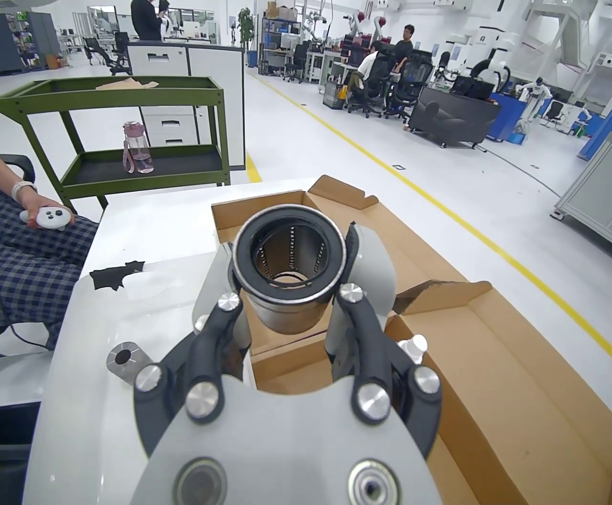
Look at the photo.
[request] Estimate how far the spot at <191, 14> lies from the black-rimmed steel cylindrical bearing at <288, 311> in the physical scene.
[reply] 279.7 inches
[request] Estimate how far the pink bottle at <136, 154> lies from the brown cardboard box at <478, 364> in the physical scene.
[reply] 52.3 inches
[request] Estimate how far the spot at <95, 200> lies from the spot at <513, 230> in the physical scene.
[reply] 127.3 inches
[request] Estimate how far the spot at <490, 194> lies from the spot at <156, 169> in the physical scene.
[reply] 117.4 inches
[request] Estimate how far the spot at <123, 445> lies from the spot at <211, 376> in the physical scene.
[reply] 12.5 inches
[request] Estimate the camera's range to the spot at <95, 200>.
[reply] 59.6 inches
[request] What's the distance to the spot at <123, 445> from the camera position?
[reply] 9.5 inches
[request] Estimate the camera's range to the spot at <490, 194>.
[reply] 90.1 inches
